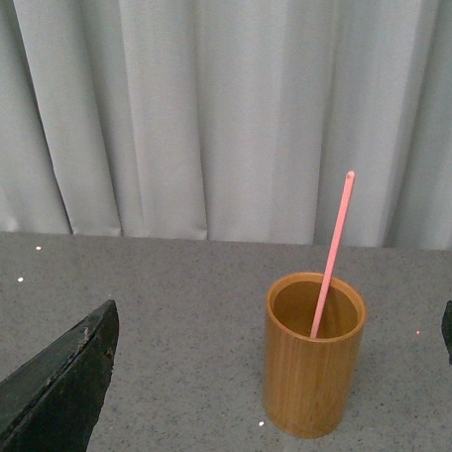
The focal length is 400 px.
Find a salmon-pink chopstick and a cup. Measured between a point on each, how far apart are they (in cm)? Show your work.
Salmon-pink chopstick: pixel (349, 184), depth: about 33.8 cm
Cup: pixel (309, 371), depth: about 31.1 cm
Gap across the image: about 15.5 cm
Depth gap = 33.8 - 31.1 = 2.7 cm
Distance = sqrt(gap across the image^2 + depth gap^2) = sqrt(15.5^2 + 2.7^2) = 15.7 cm
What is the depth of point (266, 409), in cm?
38.0
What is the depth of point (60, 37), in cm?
48.2
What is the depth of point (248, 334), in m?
0.466
